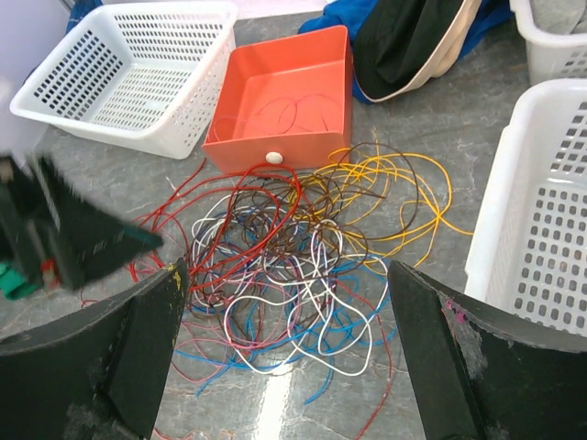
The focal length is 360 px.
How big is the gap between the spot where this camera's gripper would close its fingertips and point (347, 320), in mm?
244

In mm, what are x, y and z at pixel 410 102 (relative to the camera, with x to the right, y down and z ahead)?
(161, -161, 483)

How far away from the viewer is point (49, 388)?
0.065 m

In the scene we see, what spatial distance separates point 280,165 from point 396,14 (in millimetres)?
255

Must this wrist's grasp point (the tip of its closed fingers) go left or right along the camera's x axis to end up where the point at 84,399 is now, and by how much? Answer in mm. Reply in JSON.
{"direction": "left", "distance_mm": 43}

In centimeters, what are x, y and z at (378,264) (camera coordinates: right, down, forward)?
(9.4, 4.7, 38.9)

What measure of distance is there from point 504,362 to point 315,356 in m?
0.314

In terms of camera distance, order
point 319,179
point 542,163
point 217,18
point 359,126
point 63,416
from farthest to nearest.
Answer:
point 217,18, point 359,126, point 319,179, point 542,163, point 63,416

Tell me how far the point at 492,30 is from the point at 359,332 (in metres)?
0.461

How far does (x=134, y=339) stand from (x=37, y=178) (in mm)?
190

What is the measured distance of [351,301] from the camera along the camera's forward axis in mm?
379

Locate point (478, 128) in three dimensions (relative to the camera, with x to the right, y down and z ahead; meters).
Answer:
(0.228, -0.112, 0.435)

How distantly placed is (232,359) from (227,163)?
251 millimetres

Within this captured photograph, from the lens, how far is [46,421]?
0.212 feet

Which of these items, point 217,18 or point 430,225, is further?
point 217,18

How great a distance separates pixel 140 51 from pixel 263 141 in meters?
0.429

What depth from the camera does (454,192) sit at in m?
0.405

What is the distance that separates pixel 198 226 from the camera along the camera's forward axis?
48.5 cm

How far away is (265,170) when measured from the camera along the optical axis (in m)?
0.493

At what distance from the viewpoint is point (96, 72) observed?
67.5cm

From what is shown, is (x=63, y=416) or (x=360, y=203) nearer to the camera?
(x=63, y=416)

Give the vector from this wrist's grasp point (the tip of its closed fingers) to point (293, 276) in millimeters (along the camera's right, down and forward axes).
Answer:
(4, 42, 258)

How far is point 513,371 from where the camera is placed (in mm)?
67

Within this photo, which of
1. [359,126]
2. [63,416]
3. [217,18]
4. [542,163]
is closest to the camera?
[63,416]

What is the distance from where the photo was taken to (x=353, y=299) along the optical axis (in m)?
0.379

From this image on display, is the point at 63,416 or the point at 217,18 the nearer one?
the point at 63,416

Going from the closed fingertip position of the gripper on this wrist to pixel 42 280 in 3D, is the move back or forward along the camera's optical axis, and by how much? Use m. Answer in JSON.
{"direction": "forward", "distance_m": 0.111}
